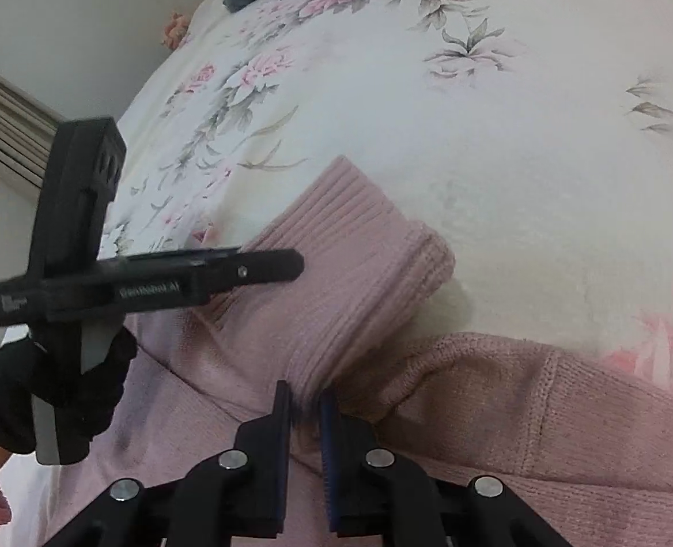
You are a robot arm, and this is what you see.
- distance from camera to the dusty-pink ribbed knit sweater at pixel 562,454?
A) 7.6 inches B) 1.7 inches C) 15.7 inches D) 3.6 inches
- D) 3.6 inches
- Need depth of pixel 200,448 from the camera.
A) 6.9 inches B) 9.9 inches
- A) 6.9 inches
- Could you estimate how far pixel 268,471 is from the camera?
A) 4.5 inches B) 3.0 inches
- B) 3.0 inches
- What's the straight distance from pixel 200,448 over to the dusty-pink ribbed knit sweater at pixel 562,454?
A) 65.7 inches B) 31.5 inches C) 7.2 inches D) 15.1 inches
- C) 7.2 inches
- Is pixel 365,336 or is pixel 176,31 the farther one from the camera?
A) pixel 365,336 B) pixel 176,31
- B) pixel 176,31
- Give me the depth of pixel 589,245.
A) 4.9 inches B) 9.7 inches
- A) 4.9 inches
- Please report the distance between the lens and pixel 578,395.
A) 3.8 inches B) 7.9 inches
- A) 3.8 inches
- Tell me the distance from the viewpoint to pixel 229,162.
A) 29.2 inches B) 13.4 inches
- B) 13.4 inches
